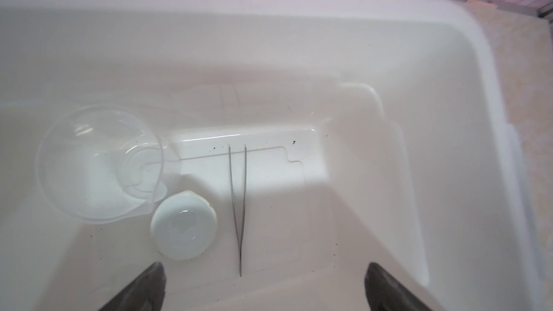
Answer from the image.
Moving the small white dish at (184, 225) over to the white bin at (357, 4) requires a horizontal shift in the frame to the right.
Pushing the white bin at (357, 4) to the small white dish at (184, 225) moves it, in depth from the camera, farther
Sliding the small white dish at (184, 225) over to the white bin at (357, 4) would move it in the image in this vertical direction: up.
